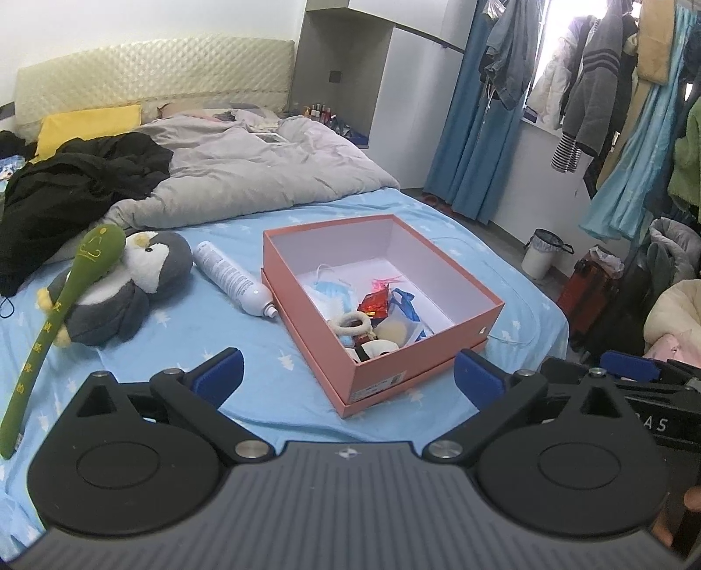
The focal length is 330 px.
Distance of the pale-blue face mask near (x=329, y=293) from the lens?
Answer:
It's about 24.7 in away.
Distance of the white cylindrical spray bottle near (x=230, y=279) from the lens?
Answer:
It's about 22.4 in away.
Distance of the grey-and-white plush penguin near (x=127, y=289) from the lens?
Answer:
It's about 18.0 in away.
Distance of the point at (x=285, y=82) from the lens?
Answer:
It's about 72.5 in away.
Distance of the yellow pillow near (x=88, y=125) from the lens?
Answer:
It's about 45.6 in away.
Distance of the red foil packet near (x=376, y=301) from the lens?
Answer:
It's about 23.0 in away.
